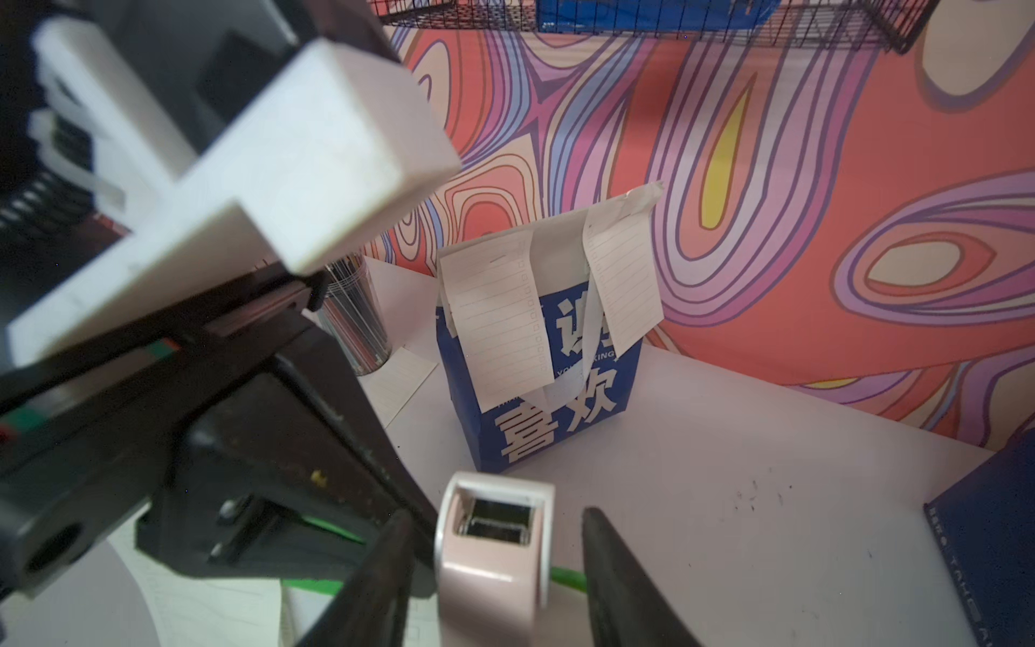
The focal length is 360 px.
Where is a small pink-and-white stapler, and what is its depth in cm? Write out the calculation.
Location: (493, 565)
Opposite edges: (435, 556), (549, 563)
Size in the image = sqrt((549 - 435)^2 + (563 - 556)^2) = 114 px
Actual size: about 3.1 cm
Depth = focal length * actual size / size in the image = 360 * 3.1 / 114 = 9.8 cm
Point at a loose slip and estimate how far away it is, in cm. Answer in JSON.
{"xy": [406, 380], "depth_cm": 50.9}
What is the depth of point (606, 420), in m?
0.459
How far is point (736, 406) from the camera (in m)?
0.474
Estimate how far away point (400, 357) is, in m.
0.540
